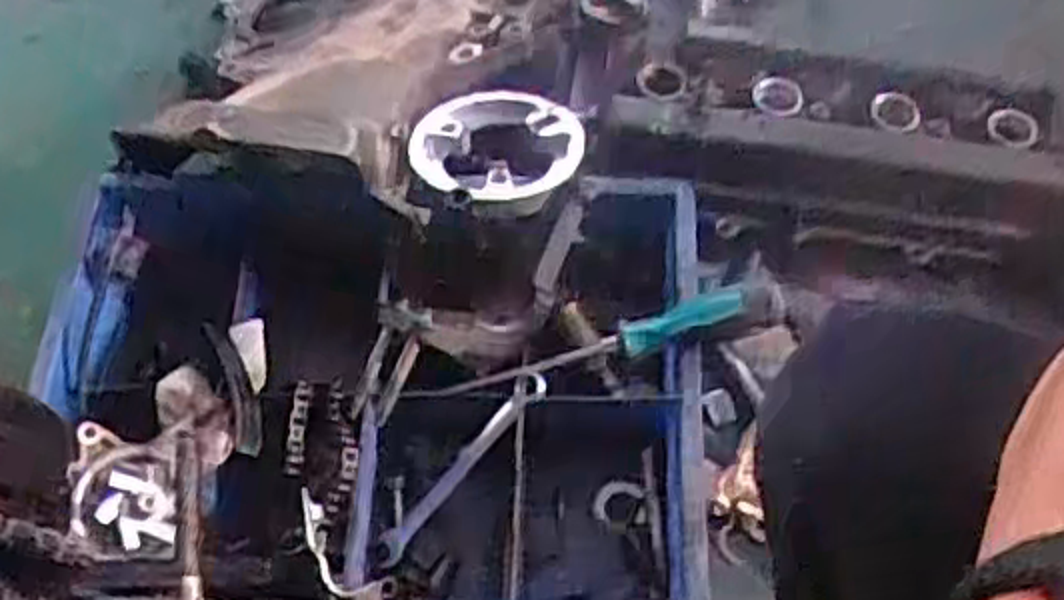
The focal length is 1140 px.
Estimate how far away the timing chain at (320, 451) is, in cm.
74.4
